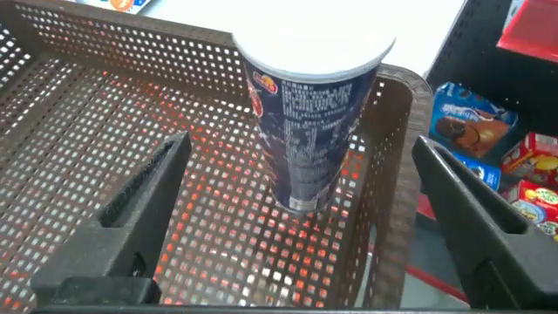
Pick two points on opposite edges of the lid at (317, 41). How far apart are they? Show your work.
Real size ≈ 6.9 cm
Edge pixels: (234, 41), (394, 41)
Size in pixels = 394 - 234 = 160 px
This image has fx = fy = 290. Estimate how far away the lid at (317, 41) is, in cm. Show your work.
Distance = focal length * real size / size in pixels = 290 * 6.9 / 160 = 12.5 cm
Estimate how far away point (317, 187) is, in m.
0.22
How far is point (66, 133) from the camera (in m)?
0.35
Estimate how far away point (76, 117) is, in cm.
35.8
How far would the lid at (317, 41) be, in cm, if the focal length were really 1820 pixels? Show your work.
Distance = focal length * real size / size in pixels = 1820 * 6.9 / 160 = 78.5 cm
